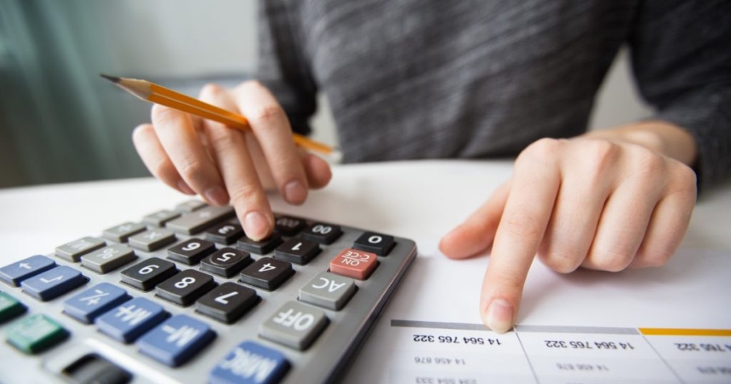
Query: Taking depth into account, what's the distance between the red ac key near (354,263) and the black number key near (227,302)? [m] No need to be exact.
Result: Best guess: 0.04 m.
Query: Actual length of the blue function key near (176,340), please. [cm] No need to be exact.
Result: It measures roughly 2 cm.
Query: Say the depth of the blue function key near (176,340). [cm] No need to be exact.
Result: I'd say 10 cm.
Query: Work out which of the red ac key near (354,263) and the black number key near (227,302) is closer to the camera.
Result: The black number key is closer to the camera.
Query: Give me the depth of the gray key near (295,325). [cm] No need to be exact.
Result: Looks like 10 cm.
